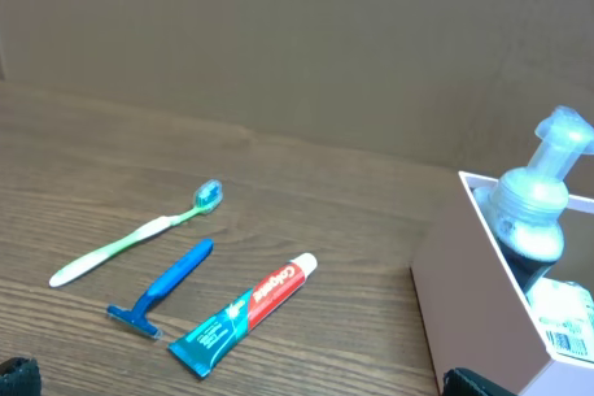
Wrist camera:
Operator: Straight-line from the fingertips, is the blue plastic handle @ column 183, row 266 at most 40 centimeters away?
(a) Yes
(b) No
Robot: a
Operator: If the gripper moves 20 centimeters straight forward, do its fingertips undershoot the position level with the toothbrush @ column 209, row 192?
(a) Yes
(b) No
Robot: a
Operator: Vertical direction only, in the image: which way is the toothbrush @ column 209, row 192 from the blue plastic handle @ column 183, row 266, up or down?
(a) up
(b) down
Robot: a
